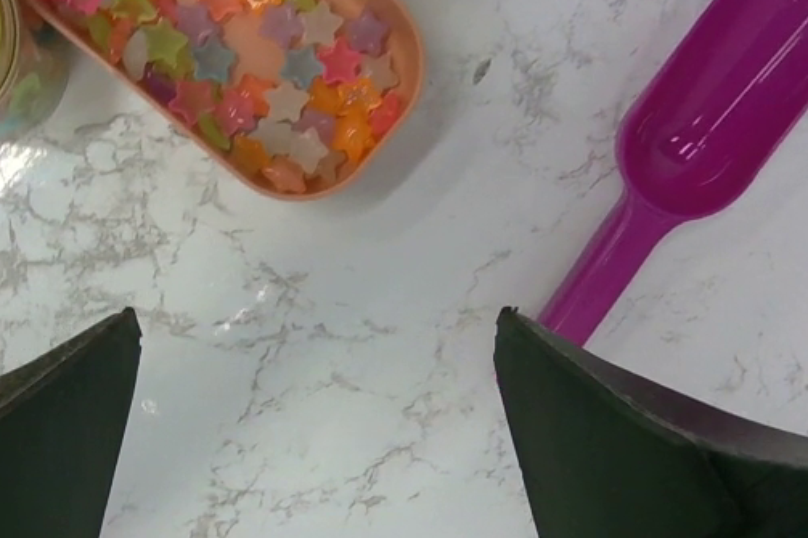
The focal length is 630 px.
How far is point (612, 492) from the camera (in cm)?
9.0
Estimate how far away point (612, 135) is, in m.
0.312
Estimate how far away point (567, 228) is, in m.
0.317
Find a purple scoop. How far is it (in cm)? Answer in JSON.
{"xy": [746, 73], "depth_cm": 26.9}
